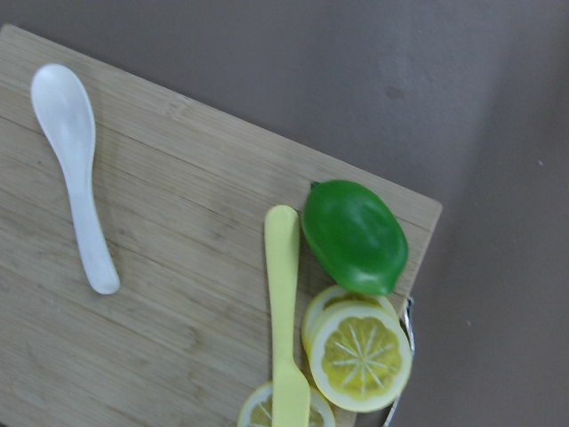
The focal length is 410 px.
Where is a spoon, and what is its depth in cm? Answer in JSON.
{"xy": [60, 100], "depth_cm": 26.9}
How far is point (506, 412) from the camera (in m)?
0.26
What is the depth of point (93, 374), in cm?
26.1
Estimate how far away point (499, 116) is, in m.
0.29
